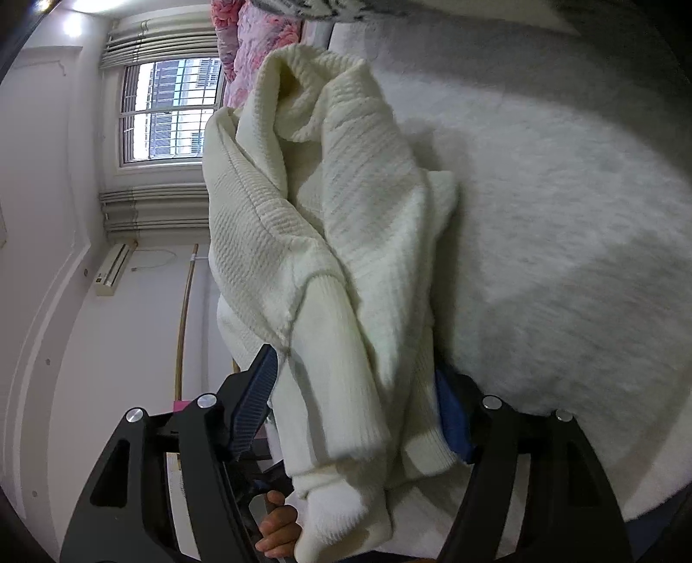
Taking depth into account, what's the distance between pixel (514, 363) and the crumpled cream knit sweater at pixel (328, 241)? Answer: That's roughly 9.1 centimetres.
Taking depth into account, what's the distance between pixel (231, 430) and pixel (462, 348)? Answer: That's roughly 10.1 centimetres.
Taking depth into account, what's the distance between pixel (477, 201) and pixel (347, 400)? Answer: That's roughly 9.5 centimetres.
